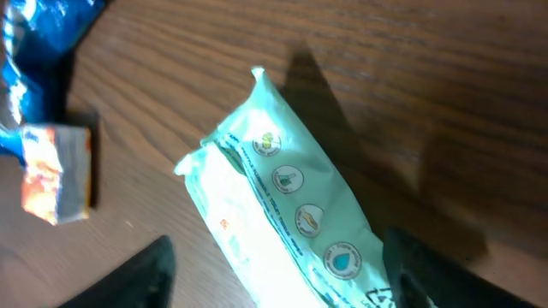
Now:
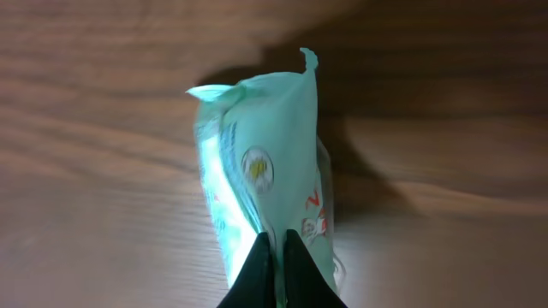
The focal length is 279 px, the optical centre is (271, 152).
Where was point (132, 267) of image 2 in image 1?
[206, 293]
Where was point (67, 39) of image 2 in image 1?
[239, 66]
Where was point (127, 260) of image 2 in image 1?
[204, 284]
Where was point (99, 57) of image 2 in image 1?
hidden
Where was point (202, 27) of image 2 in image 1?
[383, 96]
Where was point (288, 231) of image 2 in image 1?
on the gripper
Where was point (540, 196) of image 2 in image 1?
out of view
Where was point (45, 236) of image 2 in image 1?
[143, 226]
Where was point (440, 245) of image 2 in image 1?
out of view
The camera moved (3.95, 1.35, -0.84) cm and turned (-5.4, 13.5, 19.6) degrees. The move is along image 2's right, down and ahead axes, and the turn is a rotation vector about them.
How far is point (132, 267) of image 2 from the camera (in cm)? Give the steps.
Match in image 1: (206, 293)
Lens distortion: small
Corrected for the turn = (206, 293) rotated by (5.4, -13.5, -19.6) degrees = (187, 294)
Disparity in x = 187 − 132 = 55 px
Pixels from centre = 187 − 271 = -84 px
Depth = (focal length × move right − pixels from centre × move ahead) ÷ disparity = (279 × 3.95 − (-84) × (-0.84)) ÷ 55 = (1102.05 − 70.56) ÷ 55 = 1031.49 ÷ 55 = 18.8 cm
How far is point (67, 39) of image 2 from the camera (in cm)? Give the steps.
Match in image 1: (239, 66)
Lens distortion: small
Corrected for the turn = (239, 66) rotated by (5.4, -13.5, -19.6) degrees = (133, 59)
Disparity in x = 133 − 67 = 66 px
Pixels from centre = 133 − 271 = -138 px
Depth = (focal length × move right − pixels from centre × move ahead) ÷ disparity = (279 × 3.95 − (-138) × (-0.84)) ÷ 66 = (1102.05 − 115.92) ÷ 66 = 986.13 ÷ 66 = 14.9 cm
